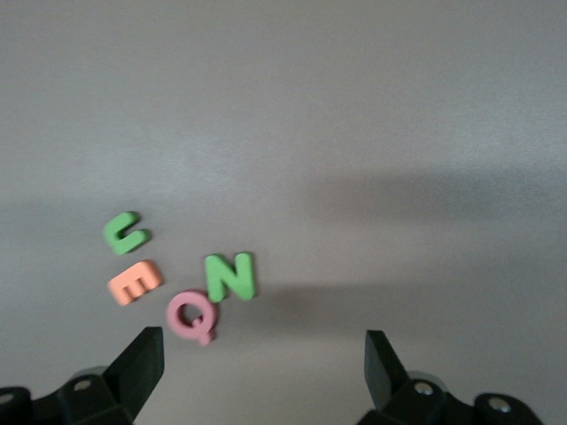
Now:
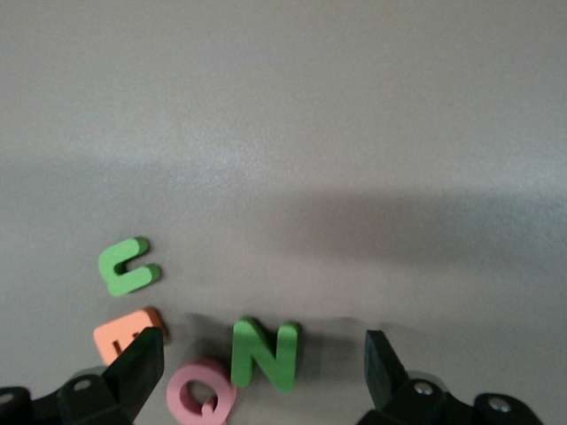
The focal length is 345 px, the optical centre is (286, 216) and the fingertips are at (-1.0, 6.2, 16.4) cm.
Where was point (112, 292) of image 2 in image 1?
[116, 253]
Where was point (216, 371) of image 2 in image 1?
[200, 295]
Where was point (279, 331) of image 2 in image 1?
[236, 257]
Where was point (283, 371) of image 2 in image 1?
[243, 284]
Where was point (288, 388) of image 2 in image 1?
[249, 295]
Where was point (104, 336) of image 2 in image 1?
[116, 286]
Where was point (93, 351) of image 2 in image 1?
[109, 299]
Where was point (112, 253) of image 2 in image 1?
[111, 226]
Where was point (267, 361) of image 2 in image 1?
[232, 280]
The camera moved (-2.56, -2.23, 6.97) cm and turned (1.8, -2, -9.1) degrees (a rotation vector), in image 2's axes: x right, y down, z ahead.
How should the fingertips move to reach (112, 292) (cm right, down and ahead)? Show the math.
Same point in image 1: (116, 253)
Lens distortion: small
With the camera's turn undone = (116, 253) rotated by (-1.8, 2, 9.1) degrees = (126, 237)
Disparity in y = 237 - 292 = -55 px
Pixels from centre = 237 - 216 = 21 px
Depth = (focal length * move down - pixels from centre * move ahead) / disparity = (345 * (-2.23) - 21 * 6.97) / (-55) = (-769.35 - 146.37) / (-55) = -915.72 / (-55) = 16.6 cm
Right of the camera = (x - centre x) * depth / focal length = (112 - 286) * 16.6 / 345 = -8.4 cm
Down from the camera = (y - centre y) * depth / focal length = (292 - 216) * 16.6 / 345 = 3.7 cm
Offset = (right, down, depth) - fingertips = (-8.4, 3.7, 16.6) - (-1.0, 6.2, 16.4) = (-7.4, -2.5, 0.2) cm
Between the fingers? no
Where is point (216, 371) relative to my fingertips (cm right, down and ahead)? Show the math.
Same point in image 1: (200, 295)
Lens distortion: small
With the camera's turn undone = (200, 295) rotated by (-1.8, 2, 9.1) degrees = (200, 292)
Disparity in y = 292 - 371 = -79 px
Pixels from centre = 292 - 216 = 76 px
Depth = (focal length * move down - pixels from centre * move ahead) / disparity = (345 * (-2.23) - 76 * 6.97) / (-79) = (-769.35 - 529.72) / (-79) = -1299.07 / (-79) = 16.4 cm
Right of the camera = (x - centre x) * depth / focal length = (216 - 286) * 16.4 / 345 = -3.3 cm
Down from the camera = (y - centre y) * depth / focal length = (371 - 216) * 16.4 / 345 = 7.4 cm
Offset = (right, down, depth) - fingertips = (-3.3, 7.4, 16.4) - (-1.0, 6.2, 16.4) = (-2.3, 1.2, 0.0) cm
Between the fingers? maybe
